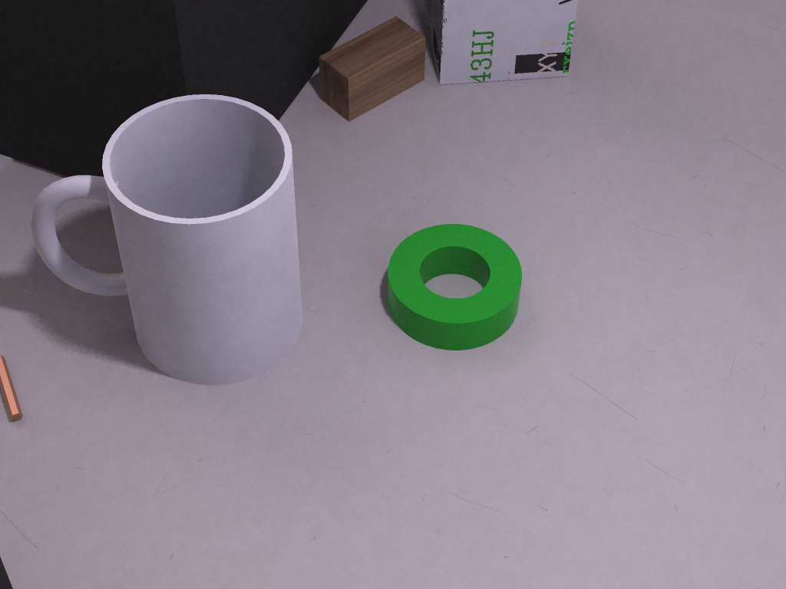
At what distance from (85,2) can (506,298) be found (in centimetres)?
22.4

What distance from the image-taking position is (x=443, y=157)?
2.309 ft

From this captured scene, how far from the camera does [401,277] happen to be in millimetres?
624

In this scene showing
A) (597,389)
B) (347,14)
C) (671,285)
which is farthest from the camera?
(347,14)

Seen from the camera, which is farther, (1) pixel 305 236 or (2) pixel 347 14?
(2) pixel 347 14

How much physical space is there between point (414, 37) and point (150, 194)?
189mm

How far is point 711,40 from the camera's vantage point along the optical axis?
2.521 feet

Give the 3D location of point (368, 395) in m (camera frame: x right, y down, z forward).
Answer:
(-0.011, 0.044, 0.604)

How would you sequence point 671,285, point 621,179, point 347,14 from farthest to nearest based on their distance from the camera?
point 347,14, point 621,179, point 671,285

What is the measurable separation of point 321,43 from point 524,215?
0.504ft

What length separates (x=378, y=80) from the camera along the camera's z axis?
0.72m

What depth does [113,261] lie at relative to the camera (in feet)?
2.15

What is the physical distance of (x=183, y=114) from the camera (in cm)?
58.2

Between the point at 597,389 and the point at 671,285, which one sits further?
the point at 671,285

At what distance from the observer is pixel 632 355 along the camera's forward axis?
620 millimetres

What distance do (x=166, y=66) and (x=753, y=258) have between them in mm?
289

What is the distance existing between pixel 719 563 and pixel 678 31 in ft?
1.11

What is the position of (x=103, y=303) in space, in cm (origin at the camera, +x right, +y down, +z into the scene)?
(-13.4, 0.4, 63.7)

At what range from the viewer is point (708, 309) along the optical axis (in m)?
0.64

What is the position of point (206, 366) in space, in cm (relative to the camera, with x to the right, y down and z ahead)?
(-8.1, 3.1, 59.6)

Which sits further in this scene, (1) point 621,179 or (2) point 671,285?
(1) point 621,179

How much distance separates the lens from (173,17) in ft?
1.89

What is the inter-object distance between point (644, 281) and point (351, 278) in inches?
5.41
